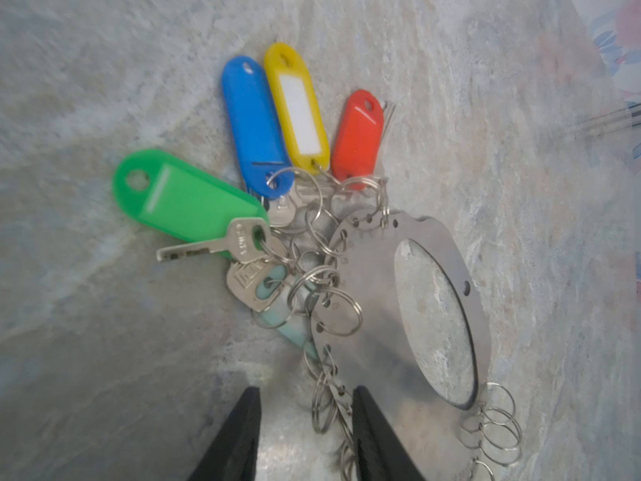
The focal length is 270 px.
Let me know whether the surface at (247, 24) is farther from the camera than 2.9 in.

Yes

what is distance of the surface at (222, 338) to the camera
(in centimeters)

~9 cm

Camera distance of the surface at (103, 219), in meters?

~0.07 m

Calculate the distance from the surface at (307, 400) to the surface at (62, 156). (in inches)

~4 in

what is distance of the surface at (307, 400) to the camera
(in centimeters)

~11 cm

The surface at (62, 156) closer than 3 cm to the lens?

No

